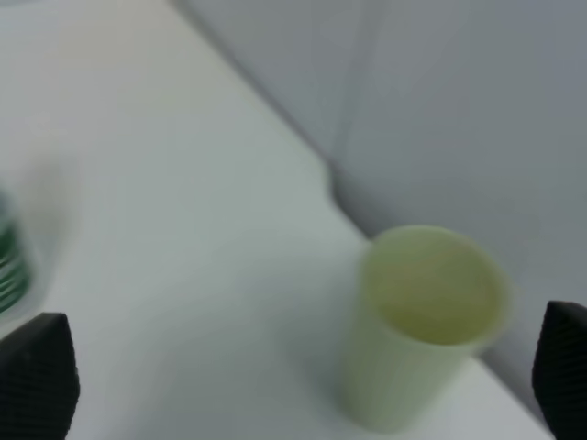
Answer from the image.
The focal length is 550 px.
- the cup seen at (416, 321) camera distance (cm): 31.3
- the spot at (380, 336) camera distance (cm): 25.0
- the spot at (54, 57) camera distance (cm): 56.0
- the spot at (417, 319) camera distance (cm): 31.2
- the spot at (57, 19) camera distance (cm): 60.8
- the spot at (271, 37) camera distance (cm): 50.3
